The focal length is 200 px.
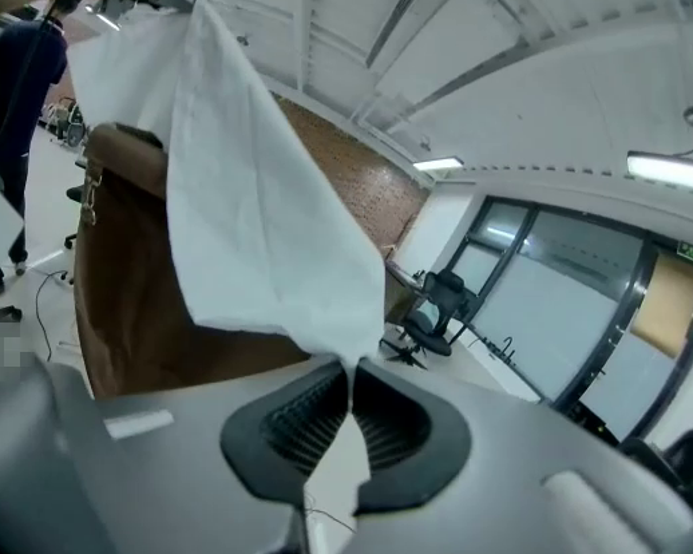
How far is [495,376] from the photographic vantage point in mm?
1495

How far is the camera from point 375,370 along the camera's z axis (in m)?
0.097

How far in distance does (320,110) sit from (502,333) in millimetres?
4714

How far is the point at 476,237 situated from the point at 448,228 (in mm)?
523

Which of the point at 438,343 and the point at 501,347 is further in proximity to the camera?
the point at 501,347

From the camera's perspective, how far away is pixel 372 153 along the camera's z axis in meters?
3.714

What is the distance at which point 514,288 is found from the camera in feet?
7.333

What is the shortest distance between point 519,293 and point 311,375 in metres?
3.059

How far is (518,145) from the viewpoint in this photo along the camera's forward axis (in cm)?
170.9

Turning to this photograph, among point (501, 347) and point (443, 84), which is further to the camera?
point (501, 347)

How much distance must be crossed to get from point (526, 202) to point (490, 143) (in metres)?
1.083

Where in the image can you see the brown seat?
[125,313]

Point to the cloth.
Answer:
[258,218]

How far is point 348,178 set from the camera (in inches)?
151.34

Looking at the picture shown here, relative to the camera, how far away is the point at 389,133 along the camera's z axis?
3.131 meters

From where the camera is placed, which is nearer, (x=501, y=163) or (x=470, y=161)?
(x=501, y=163)

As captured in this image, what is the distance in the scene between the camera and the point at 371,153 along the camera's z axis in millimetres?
3709

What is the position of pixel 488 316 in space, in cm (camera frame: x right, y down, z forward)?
(196.6, 58.3, 244.9)

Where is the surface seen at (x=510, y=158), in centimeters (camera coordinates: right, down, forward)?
(229.1, -160.5, 204.5)
